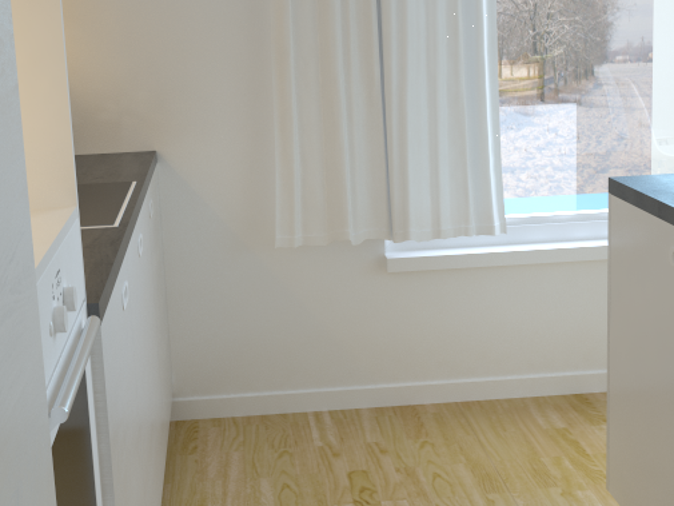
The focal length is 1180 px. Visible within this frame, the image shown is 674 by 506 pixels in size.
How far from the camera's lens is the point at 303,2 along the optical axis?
12.5 feet

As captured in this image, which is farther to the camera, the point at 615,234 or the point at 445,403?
the point at 445,403

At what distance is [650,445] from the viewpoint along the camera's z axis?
2.85 metres

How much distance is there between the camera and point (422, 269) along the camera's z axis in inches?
160

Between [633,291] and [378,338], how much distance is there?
4.53 ft

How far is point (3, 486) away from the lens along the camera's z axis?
111 cm

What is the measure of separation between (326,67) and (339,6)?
0.20 metres

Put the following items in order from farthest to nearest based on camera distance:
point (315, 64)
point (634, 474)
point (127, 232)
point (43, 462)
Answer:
point (315, 64)
point (634, 474)
point (127, 232)
point (43, 462)

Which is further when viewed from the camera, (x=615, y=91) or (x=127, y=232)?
(x=615, y=91)

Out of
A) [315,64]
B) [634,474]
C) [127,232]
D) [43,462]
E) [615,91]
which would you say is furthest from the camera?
[615,91]

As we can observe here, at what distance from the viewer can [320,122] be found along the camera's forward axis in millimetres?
3890

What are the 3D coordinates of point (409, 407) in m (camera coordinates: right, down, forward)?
(0.25, 0.54, 4.17)

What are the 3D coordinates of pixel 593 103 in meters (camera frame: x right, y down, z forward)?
(0.89, -0.52, 4.14)

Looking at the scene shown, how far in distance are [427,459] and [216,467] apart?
660 mm

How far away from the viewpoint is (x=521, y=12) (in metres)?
4.05

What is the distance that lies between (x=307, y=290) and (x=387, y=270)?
286mm

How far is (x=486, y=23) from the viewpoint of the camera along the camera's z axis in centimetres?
390

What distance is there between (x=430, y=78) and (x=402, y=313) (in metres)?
0.83

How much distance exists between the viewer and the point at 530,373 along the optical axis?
4.23 m

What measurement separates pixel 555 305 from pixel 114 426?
2378 mm

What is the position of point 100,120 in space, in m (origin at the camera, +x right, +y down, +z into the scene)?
(-0.78, -0.44, 3.89)

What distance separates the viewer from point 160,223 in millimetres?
3955

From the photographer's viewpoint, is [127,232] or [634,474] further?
[634,474]
